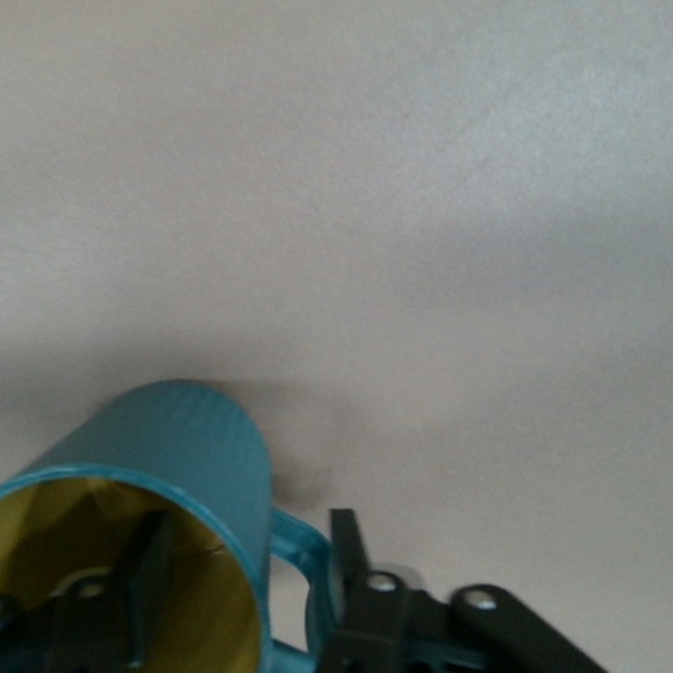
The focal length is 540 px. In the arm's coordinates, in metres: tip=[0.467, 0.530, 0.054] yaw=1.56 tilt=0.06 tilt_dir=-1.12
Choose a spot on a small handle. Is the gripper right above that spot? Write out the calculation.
Small handle: pixel (303, 547)
Going straight down, the gripper lands at: (263, 472)
Offset right in the picture ≈ 0.016 m
Offset up in the picture ≈ -0.010 m
Picture right, in the arm's axes = (cos(yaw), sin(yaw)) = (cos(1.56), sin(1.56)) = (0.011, 1.000)
Picture up, in the arm's axes = (-sin(yaw), cos(yaw)) = (-1.000, 0.011)
Move = offset right * picture right + offset up * picture up = 0.016 * (0.011, 1.000) + (-0.010) * (-1.000, 0.011) = (0.010, 0.016) m
New position = tip + move = (0.467, 0.530) + (0.010, 0.016) = (0.477, 0.546) m
Length of the move = sqrt(0.010^2 + 0.016^2) = 0.019 m
Lined up (within 0.02 m)? 0.019 < 0.02, so yes
